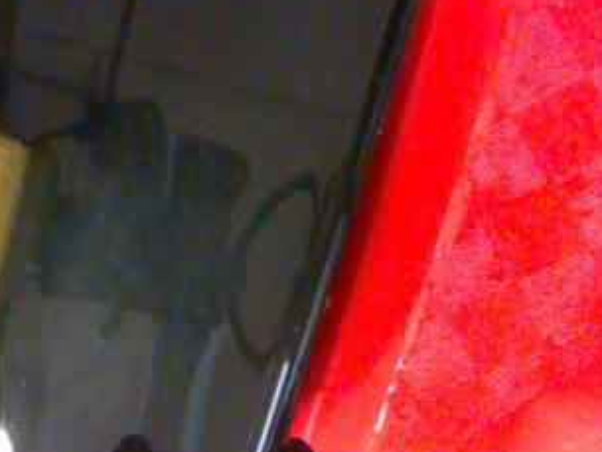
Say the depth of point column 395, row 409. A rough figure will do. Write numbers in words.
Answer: Twelve centimetres.
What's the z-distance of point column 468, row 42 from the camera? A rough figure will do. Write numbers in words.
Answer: Eleven centimetres.
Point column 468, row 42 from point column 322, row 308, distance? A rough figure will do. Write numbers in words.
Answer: Five centimetres.
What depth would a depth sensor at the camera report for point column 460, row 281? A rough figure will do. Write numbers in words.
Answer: Twelve centimetres.
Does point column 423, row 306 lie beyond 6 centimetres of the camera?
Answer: Yes.
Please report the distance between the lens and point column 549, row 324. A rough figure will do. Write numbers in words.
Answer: Twelve centimetres.
